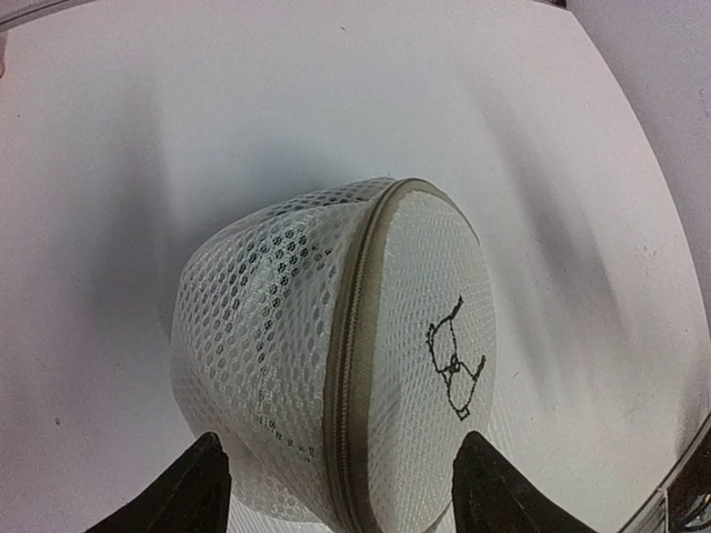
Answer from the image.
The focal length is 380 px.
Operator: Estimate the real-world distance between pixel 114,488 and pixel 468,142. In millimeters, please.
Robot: 386 millimeters
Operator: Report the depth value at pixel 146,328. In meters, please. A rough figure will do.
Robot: 0.21 meters
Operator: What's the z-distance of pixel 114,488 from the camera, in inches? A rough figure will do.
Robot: 7 inches
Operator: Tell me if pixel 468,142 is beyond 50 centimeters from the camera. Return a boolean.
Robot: false
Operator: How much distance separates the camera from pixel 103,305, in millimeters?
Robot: 209 millimeters
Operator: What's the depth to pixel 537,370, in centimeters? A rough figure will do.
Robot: 28 centimeters
